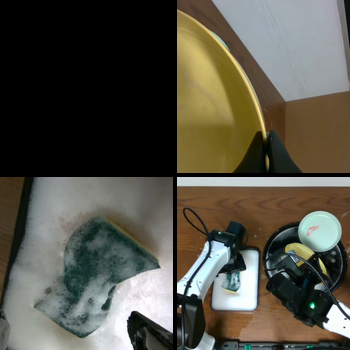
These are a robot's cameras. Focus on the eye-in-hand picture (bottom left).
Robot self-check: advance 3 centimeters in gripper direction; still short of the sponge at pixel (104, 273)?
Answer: yes
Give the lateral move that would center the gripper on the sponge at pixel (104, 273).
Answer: 1.6 inches right, roughly.
